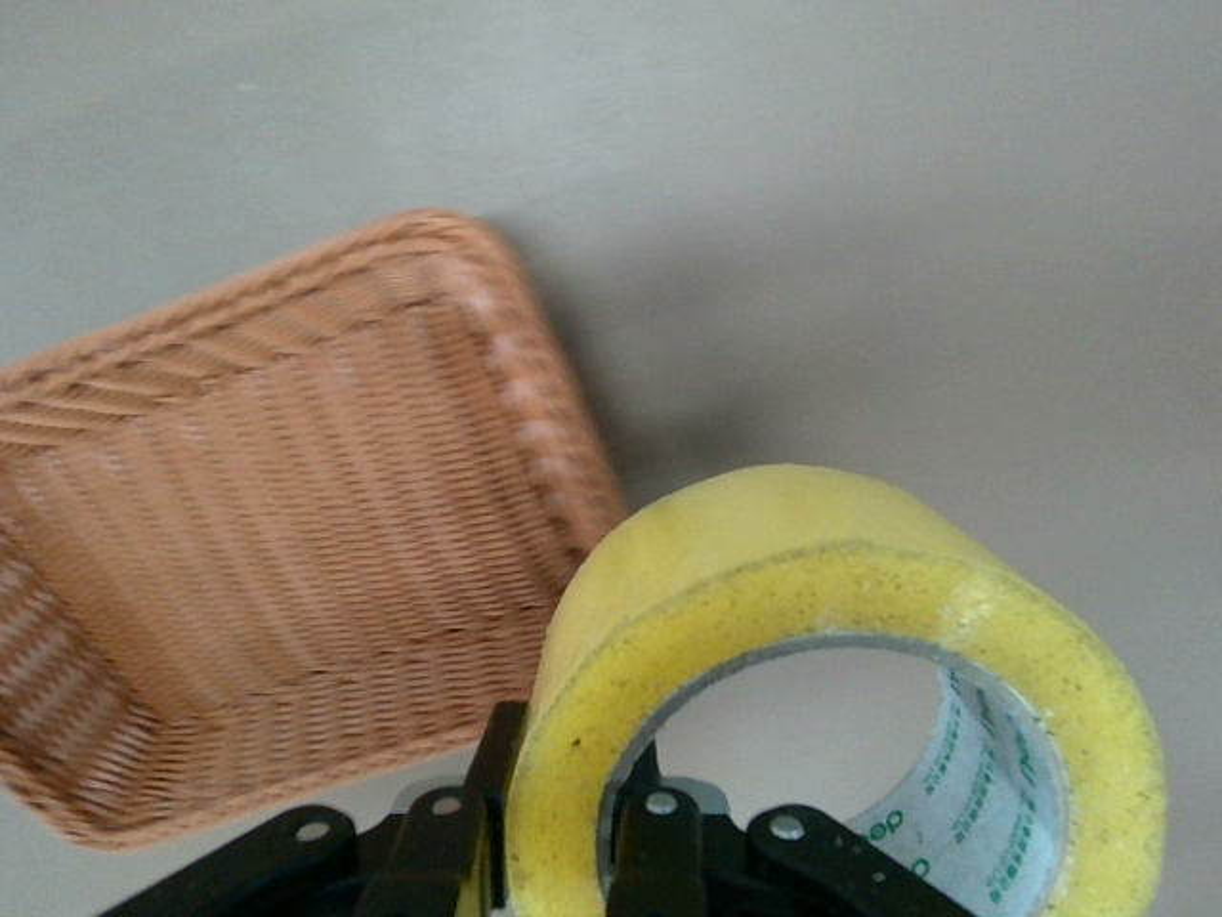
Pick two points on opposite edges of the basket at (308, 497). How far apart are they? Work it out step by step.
Physical span ≈ 24.3 cm
Edge pixels: (180, 302), (366, 775)
Span in pixels = √((366 - 180)² + (775 - 302)²) = 508 px
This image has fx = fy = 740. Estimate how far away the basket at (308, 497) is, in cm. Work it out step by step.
Depth = focal length × physical span / span in pixels = 740 × 24.3 / 508 = 35.4 cm
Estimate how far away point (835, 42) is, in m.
0.322
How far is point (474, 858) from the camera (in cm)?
10.6
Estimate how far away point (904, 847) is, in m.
0.168
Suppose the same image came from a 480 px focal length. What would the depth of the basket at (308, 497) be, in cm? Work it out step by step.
Depth = focal length × physical span / span in pixels = 480 × 24.3 / 508 = 23.0 cm
